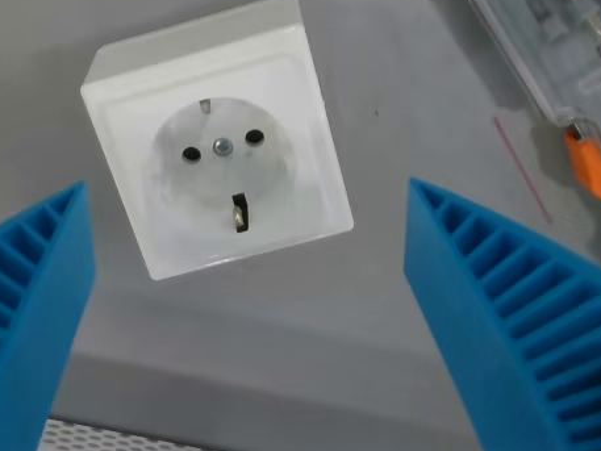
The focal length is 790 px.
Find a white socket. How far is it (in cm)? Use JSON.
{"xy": [205, 105], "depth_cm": 21.7}
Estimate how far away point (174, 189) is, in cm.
22.4
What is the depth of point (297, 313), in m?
0.29
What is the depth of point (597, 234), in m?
0.28
